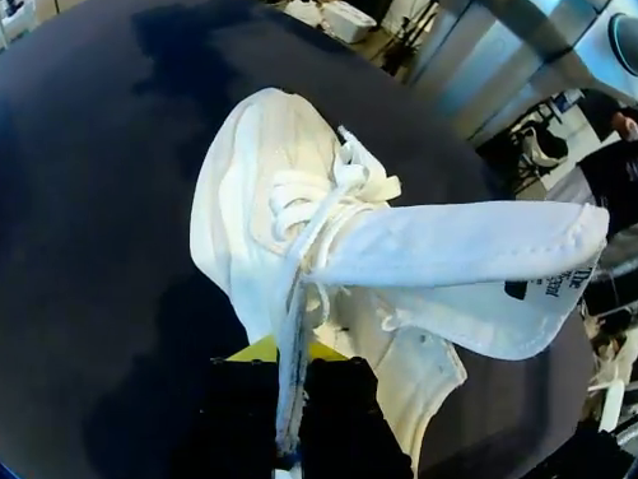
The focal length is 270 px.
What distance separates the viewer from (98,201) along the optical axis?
0.177 meters

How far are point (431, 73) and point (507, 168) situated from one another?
1712 mm

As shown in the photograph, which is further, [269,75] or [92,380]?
[269,75]

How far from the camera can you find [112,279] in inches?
6.43

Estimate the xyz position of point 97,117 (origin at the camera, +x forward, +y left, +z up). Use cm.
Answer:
(19.9, 24.1, 13.4)

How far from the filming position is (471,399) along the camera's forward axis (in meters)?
0.223

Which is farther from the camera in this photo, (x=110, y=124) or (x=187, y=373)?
(x=110, y=124)

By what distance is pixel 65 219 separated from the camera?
0.524 ft

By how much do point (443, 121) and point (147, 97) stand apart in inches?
16.68

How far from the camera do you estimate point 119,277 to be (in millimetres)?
166

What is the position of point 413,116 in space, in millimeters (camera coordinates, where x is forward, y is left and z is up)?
(346, -141, 175)

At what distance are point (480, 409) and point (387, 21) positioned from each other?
307.4 centimetres

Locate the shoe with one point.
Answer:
(268, 210)

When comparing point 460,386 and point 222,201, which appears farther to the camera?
point 460,386

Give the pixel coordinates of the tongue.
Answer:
[457, 265]

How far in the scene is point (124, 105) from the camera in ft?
0.704

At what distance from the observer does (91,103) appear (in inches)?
7.90

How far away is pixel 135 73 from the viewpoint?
0.233 meters

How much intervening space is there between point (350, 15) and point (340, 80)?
207.4 centimetres
